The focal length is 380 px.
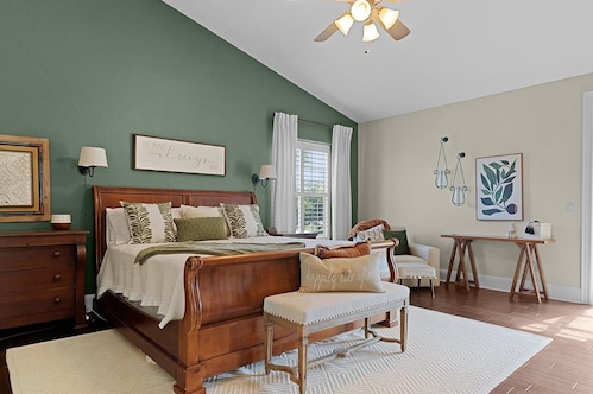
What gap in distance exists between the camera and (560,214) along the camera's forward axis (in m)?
4.85

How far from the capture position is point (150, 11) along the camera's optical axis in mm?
4640

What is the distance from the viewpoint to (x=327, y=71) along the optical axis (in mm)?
5735

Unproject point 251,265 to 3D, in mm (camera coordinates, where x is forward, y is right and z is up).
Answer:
(2702, -329, -498)

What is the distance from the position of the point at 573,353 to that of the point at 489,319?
917 millimetres

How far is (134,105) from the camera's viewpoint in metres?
4.49

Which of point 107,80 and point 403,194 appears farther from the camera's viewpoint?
point 403,194

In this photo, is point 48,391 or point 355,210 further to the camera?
point 355,210

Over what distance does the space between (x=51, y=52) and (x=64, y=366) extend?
10.3 ft

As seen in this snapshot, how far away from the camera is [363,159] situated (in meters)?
7.19

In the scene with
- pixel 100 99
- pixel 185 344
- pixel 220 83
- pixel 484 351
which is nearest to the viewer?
pixel 185 344

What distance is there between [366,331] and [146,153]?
324 centimetres

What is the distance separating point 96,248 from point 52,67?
1970 mm

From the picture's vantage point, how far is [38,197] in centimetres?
383

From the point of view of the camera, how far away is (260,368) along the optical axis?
9.09ft

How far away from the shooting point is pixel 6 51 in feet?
12.1

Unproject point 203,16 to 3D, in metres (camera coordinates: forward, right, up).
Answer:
(4.92, -1.20, 2.33)

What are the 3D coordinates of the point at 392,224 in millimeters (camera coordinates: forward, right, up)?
(6675, 1699, -501)

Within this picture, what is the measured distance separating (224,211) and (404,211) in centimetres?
331

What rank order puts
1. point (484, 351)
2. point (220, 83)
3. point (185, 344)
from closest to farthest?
point (185, 344) < point (484, 351) < point (220, 83)

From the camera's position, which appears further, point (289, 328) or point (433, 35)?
point (433, 35)

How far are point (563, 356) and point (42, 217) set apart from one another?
4.98 meters

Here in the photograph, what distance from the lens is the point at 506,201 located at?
5292 mm
